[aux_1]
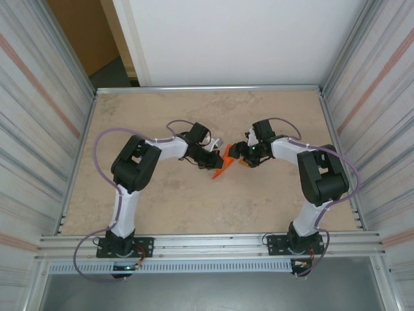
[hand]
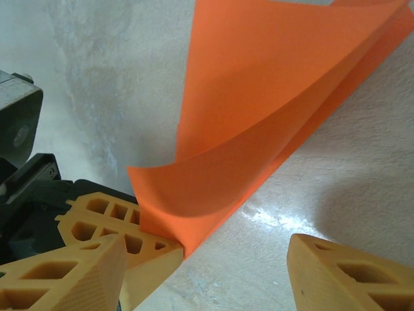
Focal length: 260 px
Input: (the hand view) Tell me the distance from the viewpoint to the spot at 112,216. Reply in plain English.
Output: Looks like 13.8 cm.
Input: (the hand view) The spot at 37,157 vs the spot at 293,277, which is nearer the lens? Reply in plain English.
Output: Should be the spot at 293,277.
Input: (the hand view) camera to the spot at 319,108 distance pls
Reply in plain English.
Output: 8.5 cm from the camera.
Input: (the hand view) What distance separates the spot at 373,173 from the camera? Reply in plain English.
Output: I'd say 8.1 cm.
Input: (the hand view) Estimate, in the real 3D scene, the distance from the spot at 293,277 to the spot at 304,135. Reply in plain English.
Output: About 5.0 cm.
